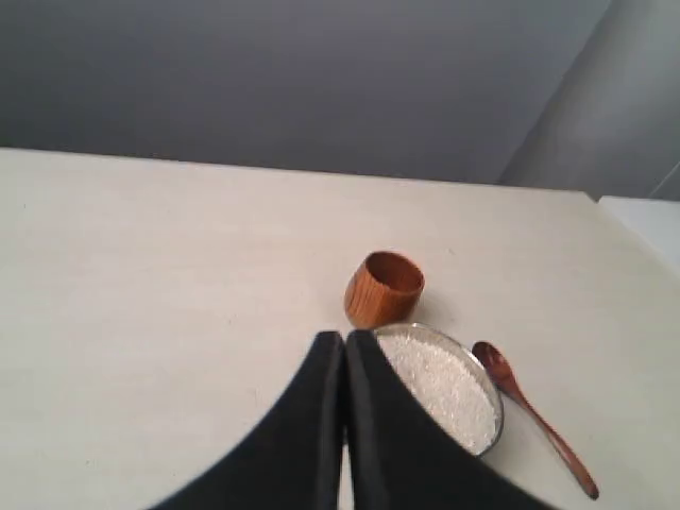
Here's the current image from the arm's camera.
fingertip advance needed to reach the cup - 37.1cm
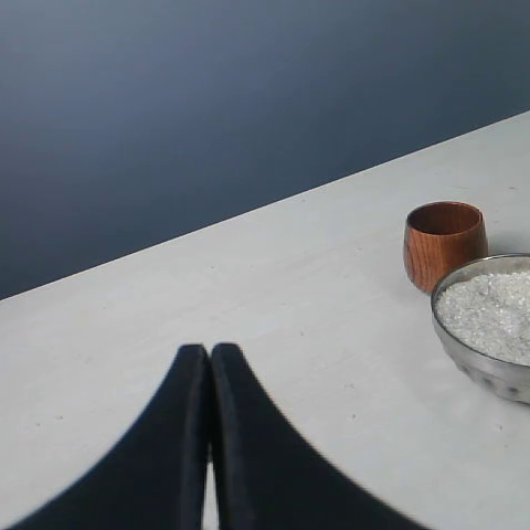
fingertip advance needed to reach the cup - 37.7cm
